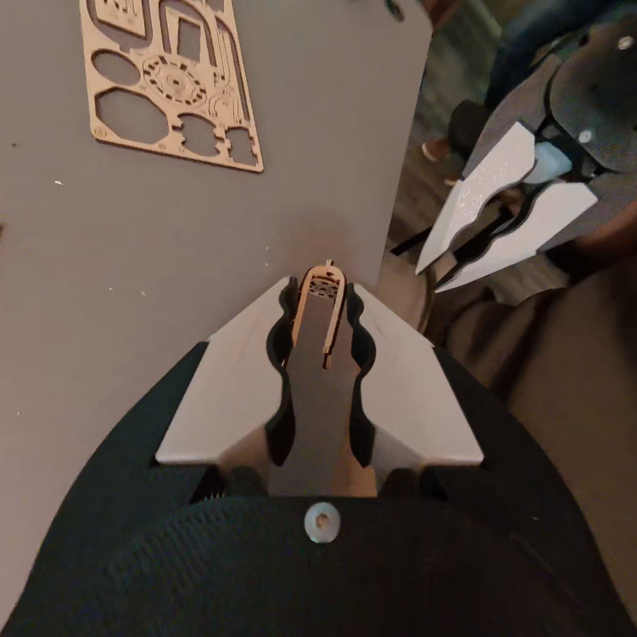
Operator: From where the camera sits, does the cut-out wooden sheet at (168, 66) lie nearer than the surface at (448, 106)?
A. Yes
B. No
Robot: A
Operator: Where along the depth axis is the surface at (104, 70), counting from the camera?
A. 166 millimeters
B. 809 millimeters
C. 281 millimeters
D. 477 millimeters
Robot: A
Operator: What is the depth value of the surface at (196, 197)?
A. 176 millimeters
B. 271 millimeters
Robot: A
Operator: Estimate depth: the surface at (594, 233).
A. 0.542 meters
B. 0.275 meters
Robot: B
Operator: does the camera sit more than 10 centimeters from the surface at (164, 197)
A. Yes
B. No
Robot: A
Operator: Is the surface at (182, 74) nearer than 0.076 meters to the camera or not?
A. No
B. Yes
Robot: A
